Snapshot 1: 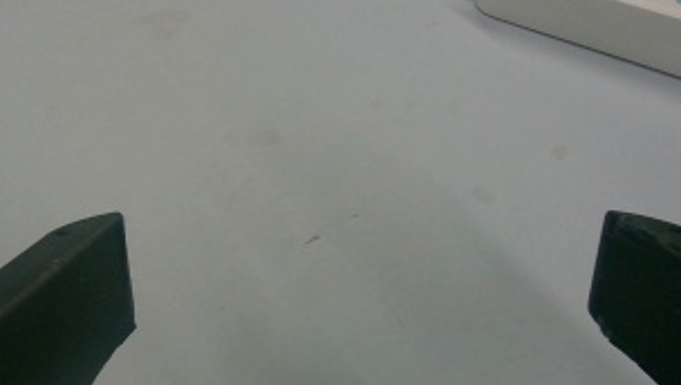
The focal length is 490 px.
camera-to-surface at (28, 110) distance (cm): 20.1
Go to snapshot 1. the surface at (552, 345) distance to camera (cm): 16.5
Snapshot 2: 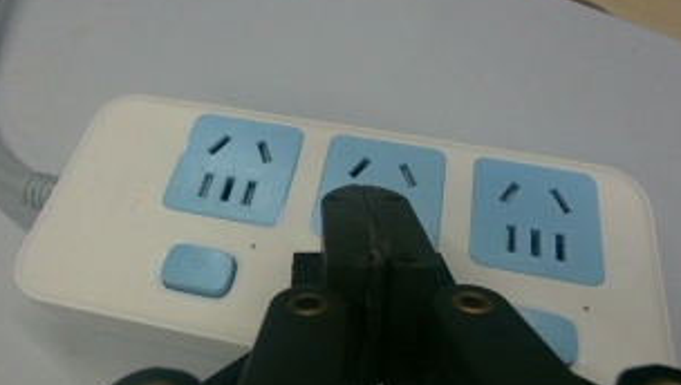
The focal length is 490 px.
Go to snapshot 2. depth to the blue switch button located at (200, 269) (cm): 12.1
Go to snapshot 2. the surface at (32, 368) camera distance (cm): 13.7
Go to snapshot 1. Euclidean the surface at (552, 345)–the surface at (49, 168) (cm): 19.6
